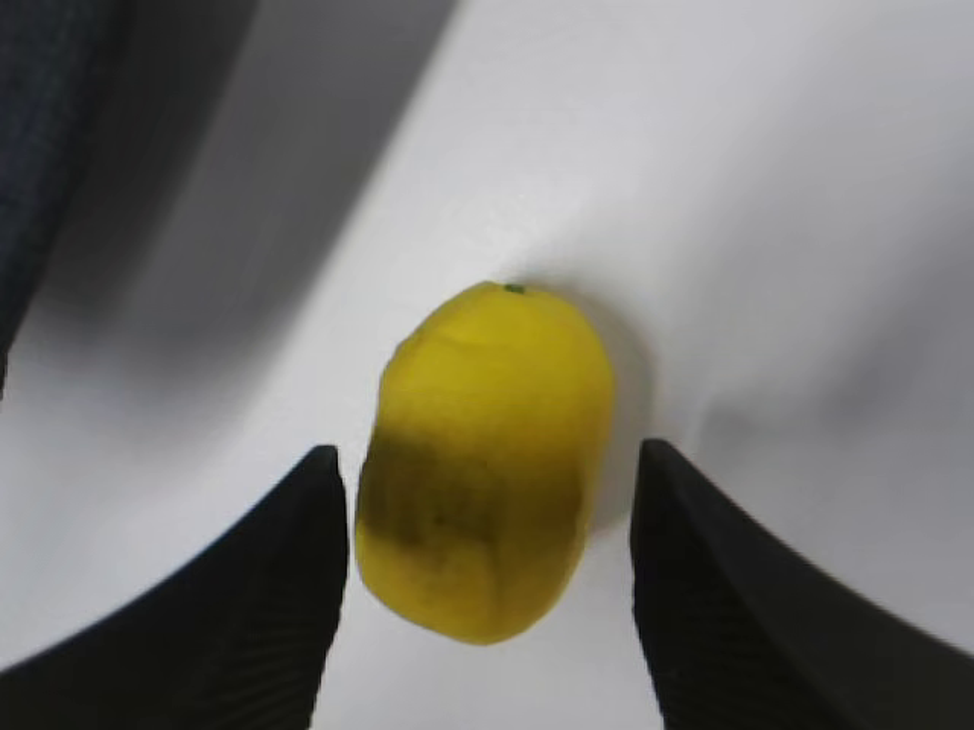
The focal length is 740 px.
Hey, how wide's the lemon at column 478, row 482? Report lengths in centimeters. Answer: approx. 3.7 cm
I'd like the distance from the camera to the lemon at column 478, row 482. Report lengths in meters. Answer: approx. 0.111 m
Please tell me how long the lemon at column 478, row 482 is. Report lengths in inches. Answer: approx. 2.2 in
